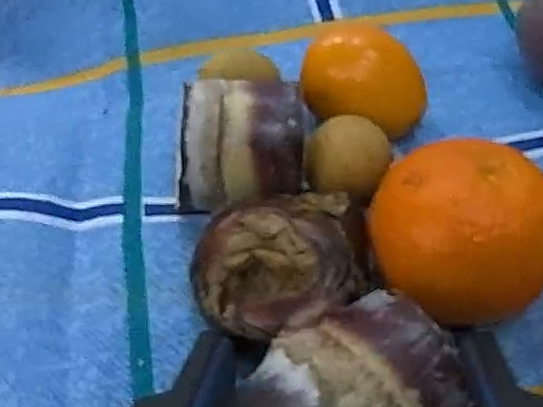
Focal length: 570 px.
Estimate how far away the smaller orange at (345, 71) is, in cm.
17.7
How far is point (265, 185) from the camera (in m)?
0.143
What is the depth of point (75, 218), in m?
0.154
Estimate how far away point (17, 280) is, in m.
0.134
